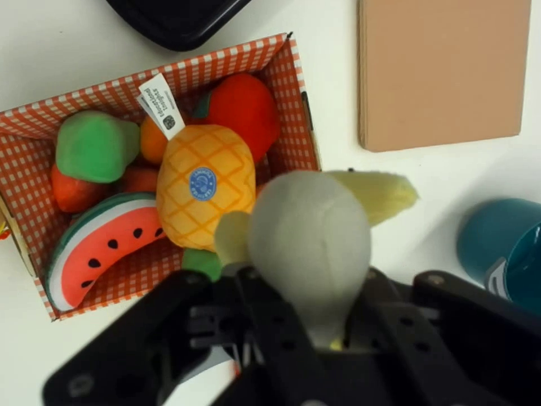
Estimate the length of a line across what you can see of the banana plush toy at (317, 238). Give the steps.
Actual size: about 4.1 cm
Edges: (255, 204), (368, 267)
Size in pixels = sqrt((368 - 255)^2 + (267 - 204)^2) = 129 px
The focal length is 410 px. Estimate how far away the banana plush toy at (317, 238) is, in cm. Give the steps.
Depth = focal length * actual size / size in pixels = 410 * 4.1 / 129 = 13.0 cm
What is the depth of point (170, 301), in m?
0.112
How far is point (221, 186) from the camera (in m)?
0.293
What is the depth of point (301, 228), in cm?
12.6
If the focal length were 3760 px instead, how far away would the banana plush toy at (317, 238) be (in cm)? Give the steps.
Depth = focal length * actual size / size in pixels = 3760 * 4.1 / 129 = 119.5 cm
